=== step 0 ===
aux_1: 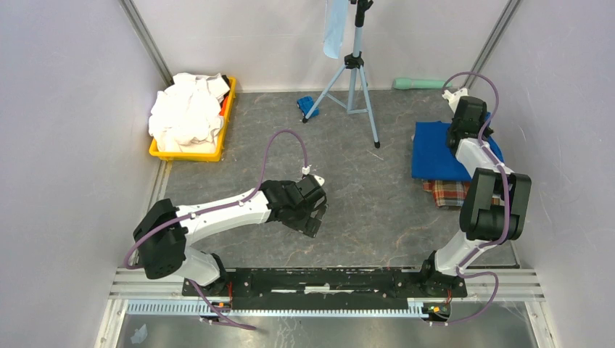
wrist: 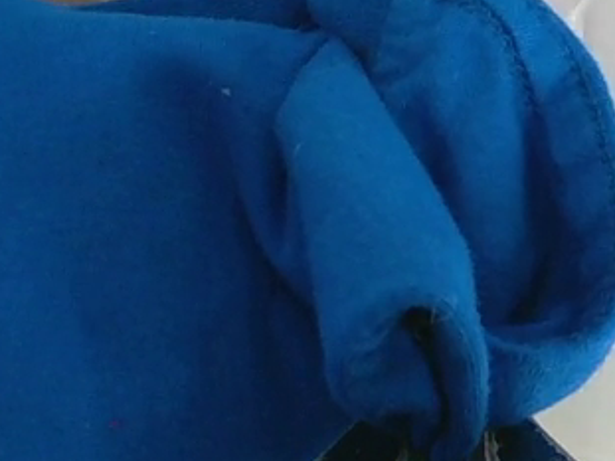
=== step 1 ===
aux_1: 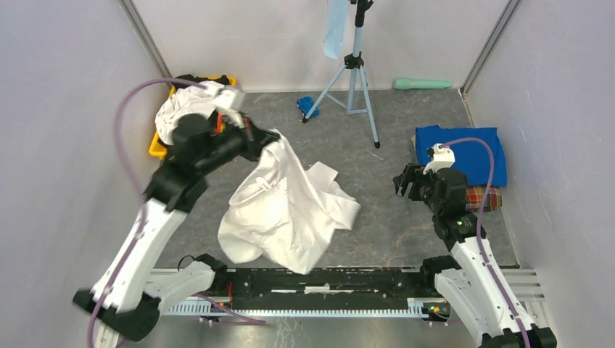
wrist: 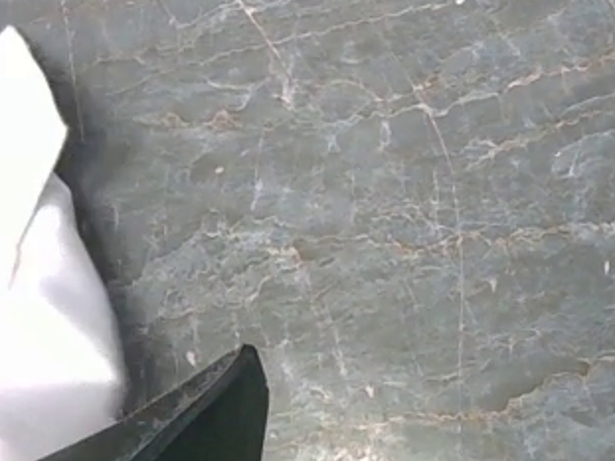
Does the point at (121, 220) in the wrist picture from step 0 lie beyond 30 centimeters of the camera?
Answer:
no
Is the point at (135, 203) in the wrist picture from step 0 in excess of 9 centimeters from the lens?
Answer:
yes
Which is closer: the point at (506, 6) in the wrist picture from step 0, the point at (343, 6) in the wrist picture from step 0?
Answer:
Between the point at (506, 6) in the wrist picture from step 0 and the point at (343, 6) in the wrist picture from step 0, the one that comes first in depth is the point at (506, 6) in the wrist picture from step 0.
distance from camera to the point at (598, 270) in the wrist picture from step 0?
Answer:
In camera coordinates, the point at (598, 270) in the wrist picture from step 0 has a depth of 12.2 centimeters.
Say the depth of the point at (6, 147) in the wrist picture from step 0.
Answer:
The z-distance from the camera to the point at (6, 147) in the wrist picture from step 0 is 14.7 centimeters.
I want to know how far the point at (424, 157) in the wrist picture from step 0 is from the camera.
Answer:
Looking through the camera, the point at (424, 157) in the wrist picture from step 0 is about 13.4 centimeters away.
